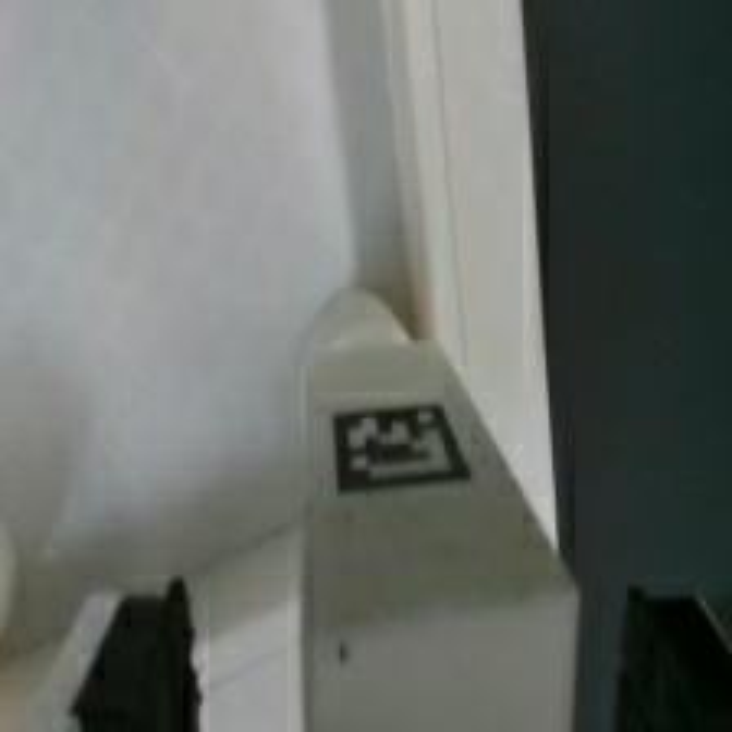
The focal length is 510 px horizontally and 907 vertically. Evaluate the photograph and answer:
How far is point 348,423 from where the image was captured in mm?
93

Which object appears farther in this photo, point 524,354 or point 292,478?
point 292,478

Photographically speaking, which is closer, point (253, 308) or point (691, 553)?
point (253, 308)

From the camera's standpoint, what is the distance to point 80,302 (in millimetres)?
138

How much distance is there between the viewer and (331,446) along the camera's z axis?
87 mm

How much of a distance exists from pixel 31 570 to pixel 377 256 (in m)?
0.109

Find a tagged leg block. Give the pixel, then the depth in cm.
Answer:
[400,491], 7.6 cm

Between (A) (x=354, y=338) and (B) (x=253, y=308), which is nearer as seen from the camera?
(A) (x=354, y=338)

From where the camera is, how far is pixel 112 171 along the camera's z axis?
0.135 meters

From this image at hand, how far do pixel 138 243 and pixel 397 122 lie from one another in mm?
72

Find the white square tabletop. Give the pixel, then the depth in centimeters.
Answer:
(165,263), 14.0 centimeters

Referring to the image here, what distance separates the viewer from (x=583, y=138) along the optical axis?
0.519ft

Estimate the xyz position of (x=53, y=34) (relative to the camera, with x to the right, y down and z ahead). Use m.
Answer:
(-0.079, -0.046, 0.129)

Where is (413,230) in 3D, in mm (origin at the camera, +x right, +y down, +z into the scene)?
(11, -20, 139)

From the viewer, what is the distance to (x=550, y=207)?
15.9 cm

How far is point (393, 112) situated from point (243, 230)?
0.045 meters

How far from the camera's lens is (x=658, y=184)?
164 millimetres

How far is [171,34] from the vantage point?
0.437ft

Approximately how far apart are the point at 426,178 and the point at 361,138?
29mm
